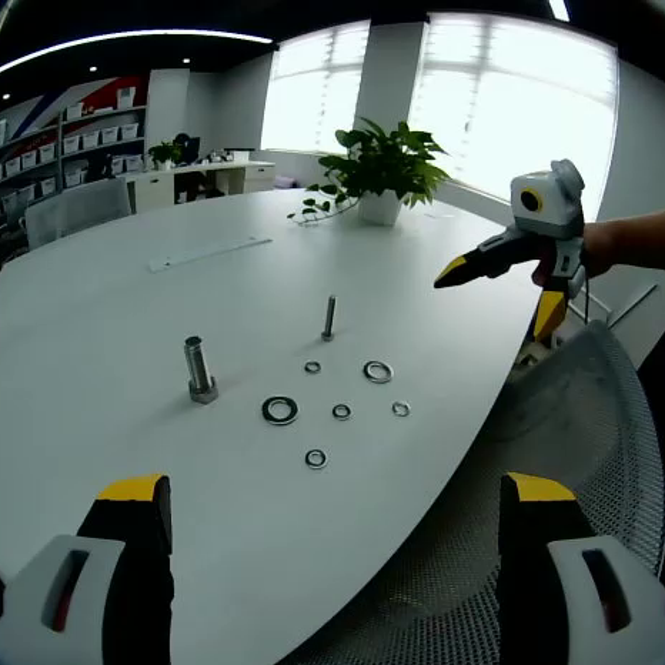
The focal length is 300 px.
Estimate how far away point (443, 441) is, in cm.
26.9
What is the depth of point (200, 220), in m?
0.770
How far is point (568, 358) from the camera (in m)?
0.277
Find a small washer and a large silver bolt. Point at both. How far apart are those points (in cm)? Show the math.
Small washer: pixel (276, 400), depth: about 28.7 cm
Large silver bolt: pixel (203, 388), depth: about 26.8 cm
Gap in the image plane: about 6.9 cm
Depth gap = 28.7 - 26.8 = 1.9 cm
Total distance = sqrt(gap in the image plane^2 + depth gap^2) = sqrt(6.9^2 + 1.9^2) = 7.2 cm
